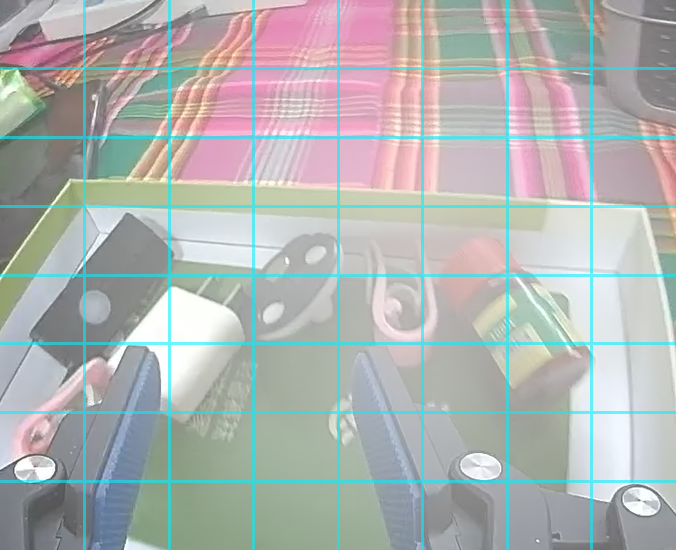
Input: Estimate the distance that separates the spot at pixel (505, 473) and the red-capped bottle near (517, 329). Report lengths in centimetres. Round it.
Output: 8 centimeters
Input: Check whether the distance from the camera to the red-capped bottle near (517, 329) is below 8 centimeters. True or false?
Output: False
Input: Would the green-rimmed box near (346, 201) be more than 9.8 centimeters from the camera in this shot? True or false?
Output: True
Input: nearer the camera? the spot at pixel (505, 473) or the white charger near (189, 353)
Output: The spot at pixel (505, 473)
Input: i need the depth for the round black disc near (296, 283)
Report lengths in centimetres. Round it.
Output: 19 centimeters
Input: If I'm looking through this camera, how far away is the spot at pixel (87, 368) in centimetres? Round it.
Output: 18 centimeters
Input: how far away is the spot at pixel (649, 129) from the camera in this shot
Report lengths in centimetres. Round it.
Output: 25 centimeters
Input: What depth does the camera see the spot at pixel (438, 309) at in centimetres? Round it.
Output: 20 centimeters
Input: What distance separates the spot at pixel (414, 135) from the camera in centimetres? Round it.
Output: 27 centimeters
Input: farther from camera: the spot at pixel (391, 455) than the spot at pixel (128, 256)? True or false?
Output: False
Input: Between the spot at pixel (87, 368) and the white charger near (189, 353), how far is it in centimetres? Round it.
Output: 4 centimeters
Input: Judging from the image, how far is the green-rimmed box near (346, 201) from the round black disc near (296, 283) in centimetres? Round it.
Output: 4 centimeters
